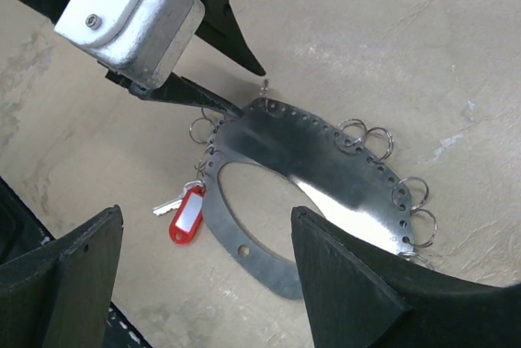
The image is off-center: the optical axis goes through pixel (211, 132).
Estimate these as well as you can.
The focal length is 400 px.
1. Using the camera's axis convention (x right, y forward, z up), give the vector in centimeters that goes from the gripper's fingertips to the red tag.
(-2.0, 17.4, -4.0)
2. What are the components, in centimeters, of the vector that starts at the fingertips and ends at the curved perforated metal strip? Use camera axes x right, y forward, z up.
(5.5, 15.7, 2.9)
